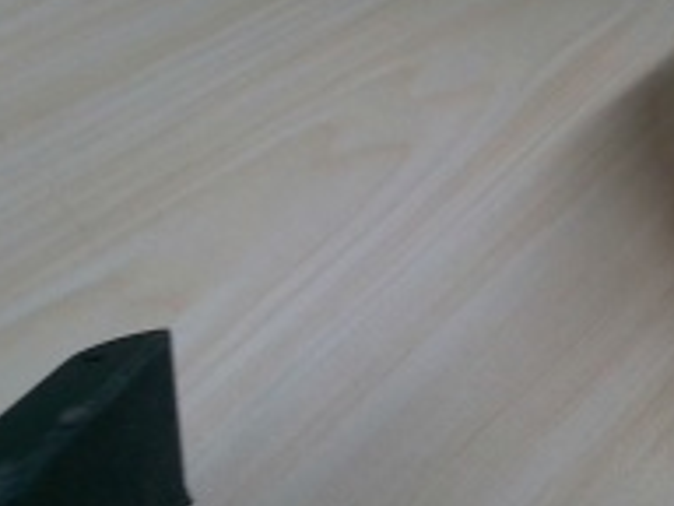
Please tell me the depth of point column 626, row 86 as seen from the camera.
Answer: 24.5 centimetres.
Is it the case that point column 633, row 310 lies farther from the camera than point column 135, row 43? True or false?
Answer: False.
Give me the range from the camera to point column 493, row 388.
Answer: 17.2 centimetres.
Estimate the distance between the camera and point column 107, row 163.
Answer: 22.2 centimetres.
Under 17 centimetres from the camera, point column 640, row 110? True or false?
Answer: False.
Give me the direct distance from point column 149, row 423 to point column 135, row 43.
Answer: 19.6 centimetres.
Estimate depth: point column 149, row 423.
Answer: 8.7 centimetres.
